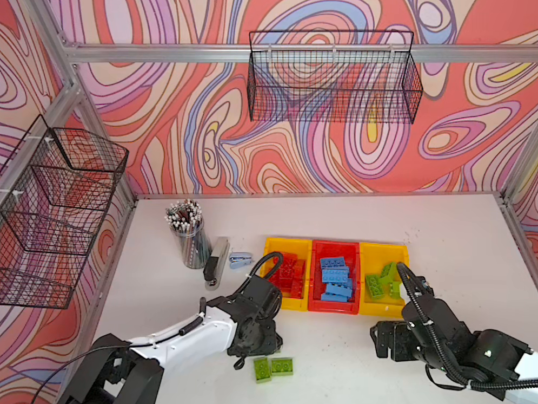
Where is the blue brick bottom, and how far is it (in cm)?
(337, 291), 97.7 cm
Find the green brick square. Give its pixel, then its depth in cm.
(278, 366), 87.6 cm
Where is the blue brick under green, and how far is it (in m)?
(340, 278), 0.998 m
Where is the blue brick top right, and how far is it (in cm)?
(331, 267), 104.6 cm
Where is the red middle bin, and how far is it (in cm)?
(321, 249), 106.6 cm
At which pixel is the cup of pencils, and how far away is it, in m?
(185, 217), 0.951 m
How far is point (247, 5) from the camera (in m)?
0.882
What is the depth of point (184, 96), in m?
1.037
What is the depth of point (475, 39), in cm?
93.8
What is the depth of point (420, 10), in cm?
89.5
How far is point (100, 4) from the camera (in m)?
0.861
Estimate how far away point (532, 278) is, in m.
1.063
